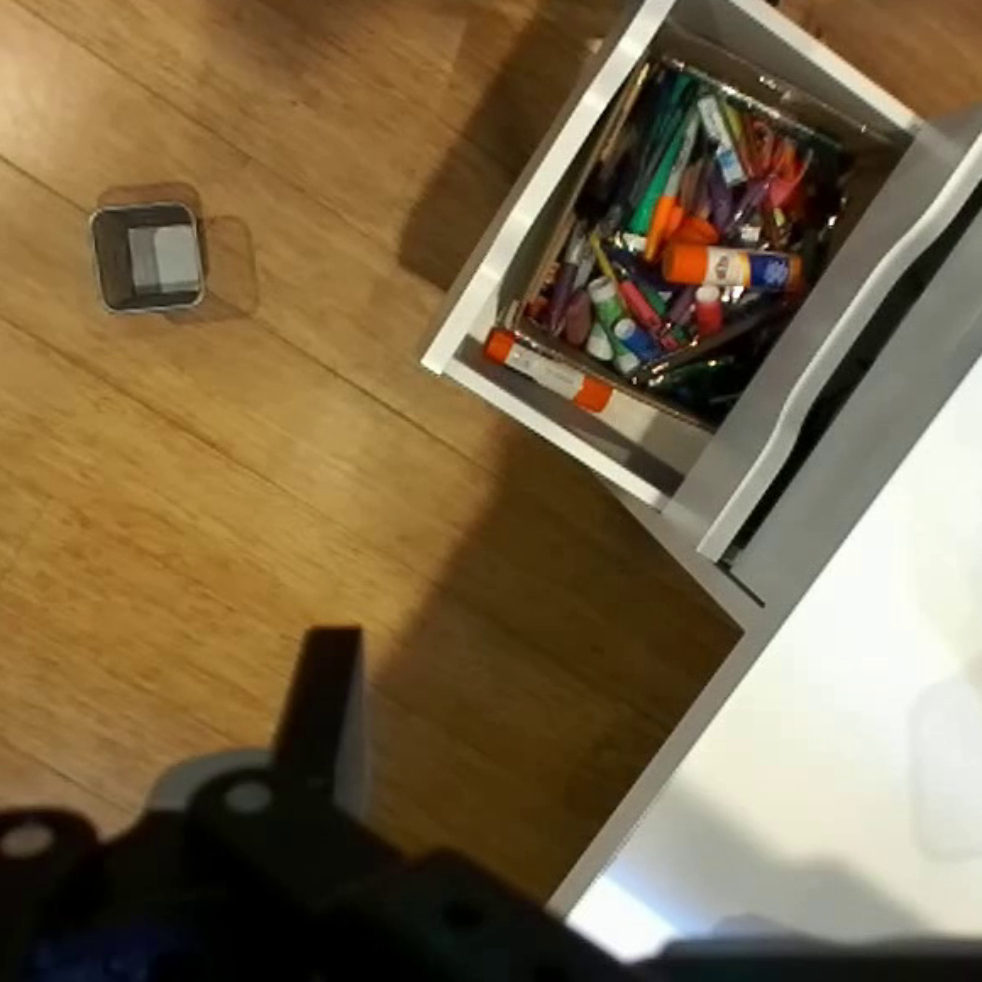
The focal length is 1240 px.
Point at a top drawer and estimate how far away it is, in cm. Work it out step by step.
Position in the image: (693, 469)
Opposite edges: (567, 453), (832, 52)
Size in pixels = sqrt((832 - 567)**2 + (453 - 52)**2) = 481 px
True size ~ 31.9 cm
Depth = focal length * true size / size in pixels = 1240 * 31.9 / 481 = 82.2 cm
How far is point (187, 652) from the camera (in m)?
1.362
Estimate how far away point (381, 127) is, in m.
1.240
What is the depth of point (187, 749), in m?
1.391
